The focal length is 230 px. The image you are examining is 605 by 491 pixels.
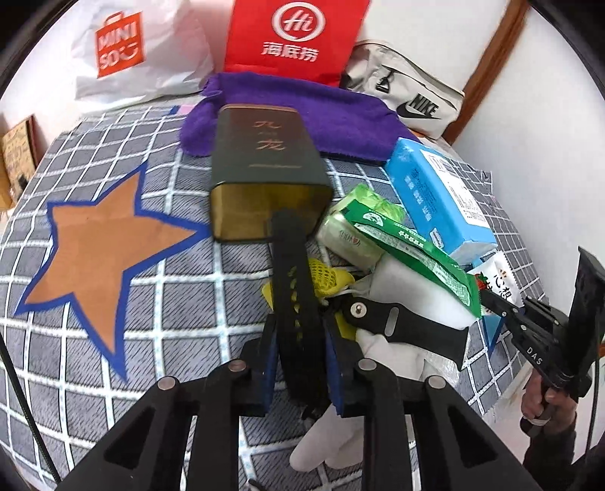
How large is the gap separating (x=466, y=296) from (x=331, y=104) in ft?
1.317

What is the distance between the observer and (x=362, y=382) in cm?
7.1

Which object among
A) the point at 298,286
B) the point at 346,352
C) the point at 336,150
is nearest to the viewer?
the point at 346,352

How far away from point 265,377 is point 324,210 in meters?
0.119

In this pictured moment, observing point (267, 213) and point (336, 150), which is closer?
point (267, 213)

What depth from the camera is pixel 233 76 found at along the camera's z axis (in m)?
0.284

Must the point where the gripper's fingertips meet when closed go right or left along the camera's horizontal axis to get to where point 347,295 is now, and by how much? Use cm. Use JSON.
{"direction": "right", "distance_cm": 3.0}

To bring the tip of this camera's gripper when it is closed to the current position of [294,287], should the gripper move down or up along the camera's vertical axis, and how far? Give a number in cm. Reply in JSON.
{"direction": "up", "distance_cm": 2.2}

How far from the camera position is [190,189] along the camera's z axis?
18.0cm

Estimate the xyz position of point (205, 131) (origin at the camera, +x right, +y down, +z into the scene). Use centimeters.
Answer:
(-9.2, -13.0, 19.0)

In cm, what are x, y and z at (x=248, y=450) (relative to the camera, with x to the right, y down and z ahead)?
(-2.9, 11.1, 10.1)

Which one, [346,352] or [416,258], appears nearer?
[346,352]

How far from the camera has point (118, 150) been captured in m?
0.188

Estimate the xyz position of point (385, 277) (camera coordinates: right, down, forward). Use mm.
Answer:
(53, 9, 136)

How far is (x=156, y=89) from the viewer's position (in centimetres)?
23.0

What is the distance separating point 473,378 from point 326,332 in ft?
0.635

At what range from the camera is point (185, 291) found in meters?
0.142

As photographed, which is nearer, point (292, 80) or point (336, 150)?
point (336, 150)

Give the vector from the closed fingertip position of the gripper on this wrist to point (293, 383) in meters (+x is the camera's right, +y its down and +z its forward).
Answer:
(-0.002, 0.024, -0.028)

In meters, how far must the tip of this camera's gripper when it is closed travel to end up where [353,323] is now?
0.032

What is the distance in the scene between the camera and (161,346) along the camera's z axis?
11.9 cm

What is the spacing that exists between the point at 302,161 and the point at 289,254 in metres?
0.065

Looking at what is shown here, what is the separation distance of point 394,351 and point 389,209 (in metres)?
0.132

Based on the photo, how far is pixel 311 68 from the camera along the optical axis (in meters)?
0.315

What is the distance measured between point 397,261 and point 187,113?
32.2 cm

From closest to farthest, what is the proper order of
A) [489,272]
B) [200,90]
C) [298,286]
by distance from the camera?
[298,286] < [489,272] < [200,90]

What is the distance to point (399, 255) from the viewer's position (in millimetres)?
130
